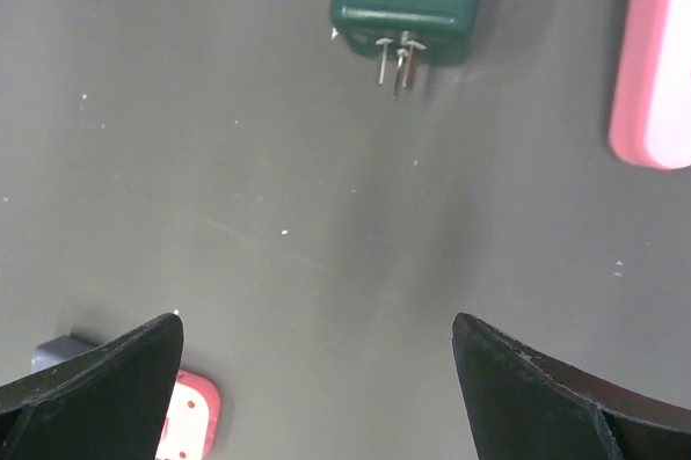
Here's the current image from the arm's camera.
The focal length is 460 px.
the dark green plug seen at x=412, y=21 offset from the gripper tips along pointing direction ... 0.099 m
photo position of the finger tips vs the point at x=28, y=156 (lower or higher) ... lower
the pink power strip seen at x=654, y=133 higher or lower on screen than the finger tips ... higher
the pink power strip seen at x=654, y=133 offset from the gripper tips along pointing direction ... 0.072 m
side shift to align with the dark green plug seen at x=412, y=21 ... right by 0.036 m
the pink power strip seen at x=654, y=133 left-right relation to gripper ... right
